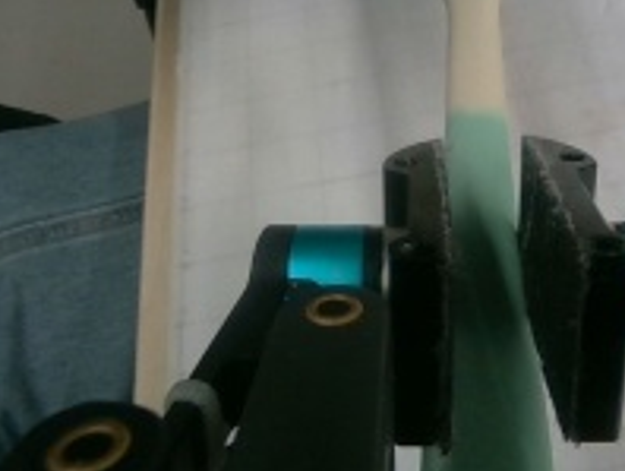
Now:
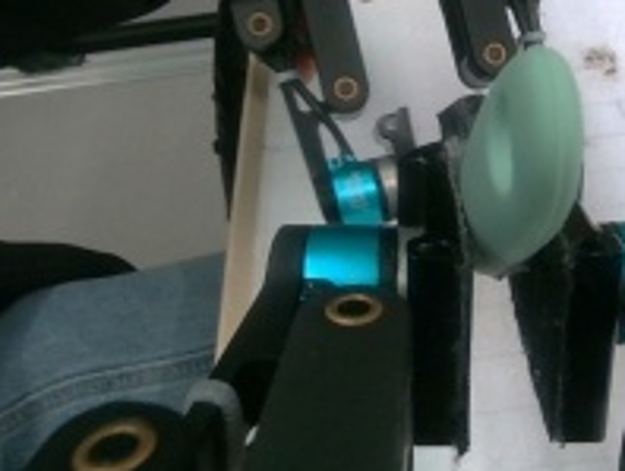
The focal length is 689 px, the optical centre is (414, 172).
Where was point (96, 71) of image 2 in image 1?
out of view
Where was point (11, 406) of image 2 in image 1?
out of view
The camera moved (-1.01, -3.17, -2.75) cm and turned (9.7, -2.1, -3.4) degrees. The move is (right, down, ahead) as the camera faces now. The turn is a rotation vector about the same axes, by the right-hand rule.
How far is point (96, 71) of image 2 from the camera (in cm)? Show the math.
In image 1: out of view, so can't triangulate
Estimated depth ≈ 144.7 cm
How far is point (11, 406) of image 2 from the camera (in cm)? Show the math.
In image 1: out of view, so can't triangulate
Estimated depth ≈ 31.9 cm
